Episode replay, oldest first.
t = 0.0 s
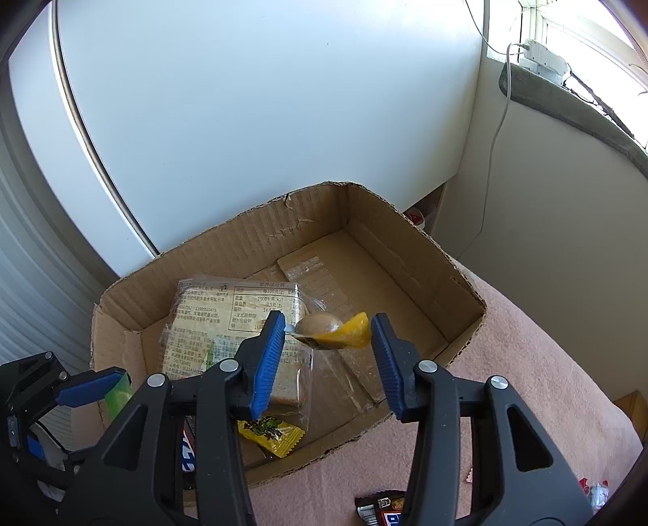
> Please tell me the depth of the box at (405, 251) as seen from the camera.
Approx. 18.9 centimetres
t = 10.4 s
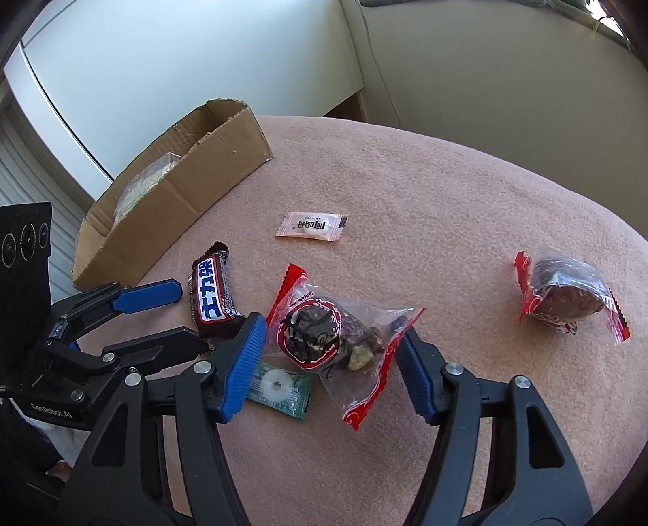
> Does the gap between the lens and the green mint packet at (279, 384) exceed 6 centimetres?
Yes
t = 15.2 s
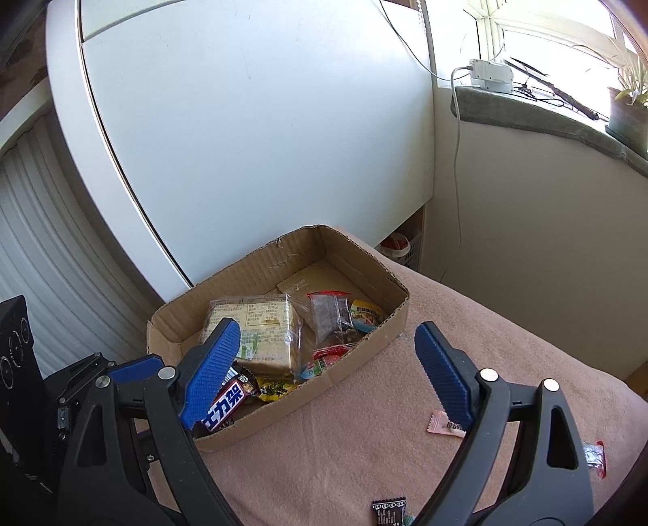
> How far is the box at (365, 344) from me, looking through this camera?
Approx. 19.3 centimetres
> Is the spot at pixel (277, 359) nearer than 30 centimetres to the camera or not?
Yes
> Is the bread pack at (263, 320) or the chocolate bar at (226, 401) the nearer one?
The chocolate bar
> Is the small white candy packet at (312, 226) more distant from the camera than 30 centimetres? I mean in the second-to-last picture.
No
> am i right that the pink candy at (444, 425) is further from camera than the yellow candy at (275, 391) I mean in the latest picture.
No
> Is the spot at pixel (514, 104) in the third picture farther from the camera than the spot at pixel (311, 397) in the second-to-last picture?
Yes
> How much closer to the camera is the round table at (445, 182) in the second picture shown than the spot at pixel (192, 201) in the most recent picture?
8.7 centimetres
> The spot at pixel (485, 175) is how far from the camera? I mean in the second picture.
Approx. 15.4 centimetres
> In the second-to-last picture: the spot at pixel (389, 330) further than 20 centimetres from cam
No
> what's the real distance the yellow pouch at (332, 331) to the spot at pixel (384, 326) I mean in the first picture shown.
Approx. 2.3 centimetres
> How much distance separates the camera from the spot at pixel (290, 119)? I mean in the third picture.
Approx. 28.5 centimetres
